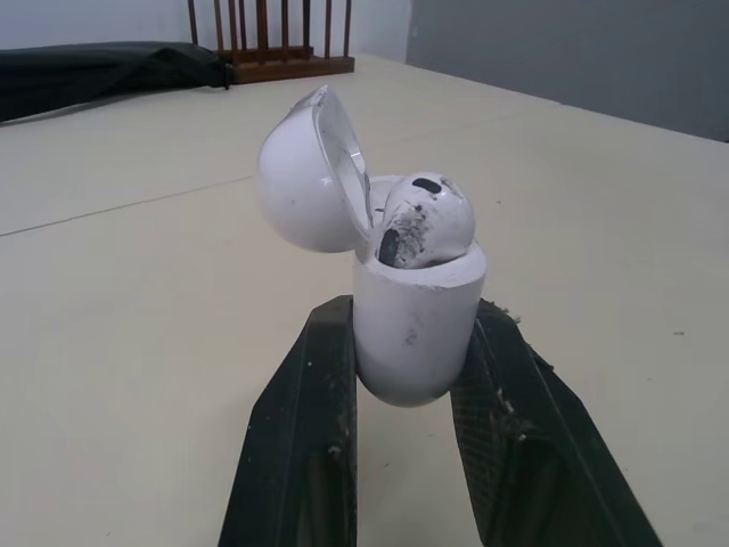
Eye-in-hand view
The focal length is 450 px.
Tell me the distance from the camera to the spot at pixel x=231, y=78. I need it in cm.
50.9 centimeters.
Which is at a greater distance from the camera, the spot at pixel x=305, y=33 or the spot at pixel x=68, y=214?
The spot at pixel x=305, y=33.
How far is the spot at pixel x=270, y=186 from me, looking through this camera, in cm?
6.5 centimeters.
